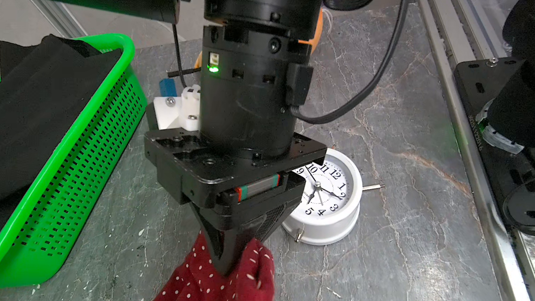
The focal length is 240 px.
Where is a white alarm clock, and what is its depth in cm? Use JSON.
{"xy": [322, 220], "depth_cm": 20.8}
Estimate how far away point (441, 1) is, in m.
0.377
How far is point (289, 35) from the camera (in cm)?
10.3
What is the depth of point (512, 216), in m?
0.207
